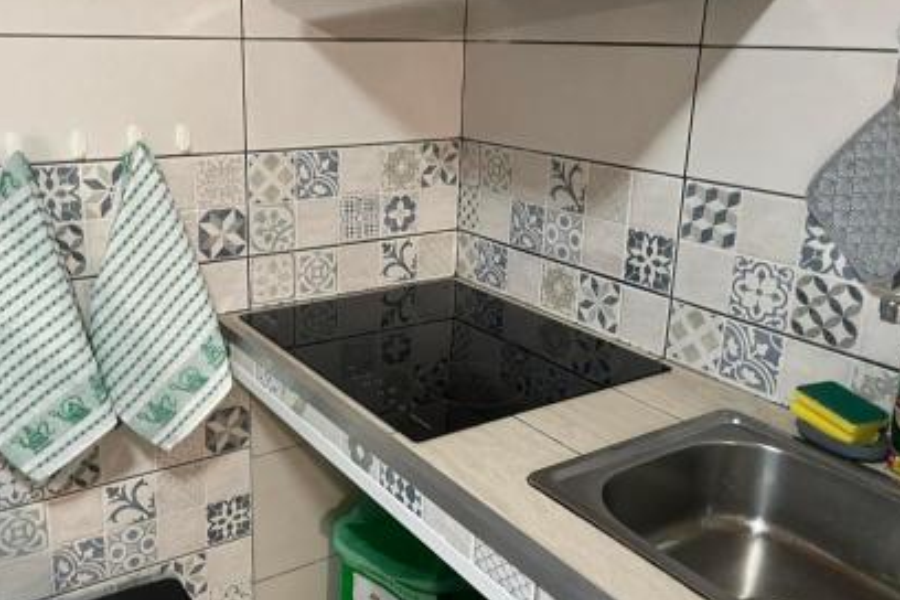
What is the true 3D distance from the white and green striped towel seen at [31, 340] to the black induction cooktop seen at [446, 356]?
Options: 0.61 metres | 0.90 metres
0.61 metres
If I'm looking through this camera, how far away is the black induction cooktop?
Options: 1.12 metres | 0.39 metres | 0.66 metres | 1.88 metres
1.88 metres
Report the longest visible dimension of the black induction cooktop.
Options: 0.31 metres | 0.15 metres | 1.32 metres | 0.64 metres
0.64 metres
